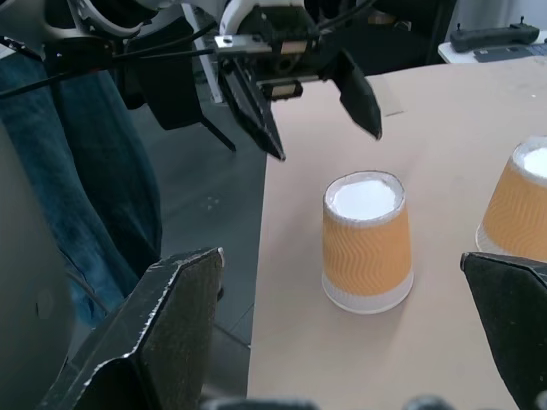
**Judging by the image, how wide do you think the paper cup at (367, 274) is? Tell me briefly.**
5.9 centimetres wide.

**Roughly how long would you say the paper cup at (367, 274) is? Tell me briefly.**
My estimate is 10.3 centimetres.

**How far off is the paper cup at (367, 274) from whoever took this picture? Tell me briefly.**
Its depth is about 27.1 centimetres.

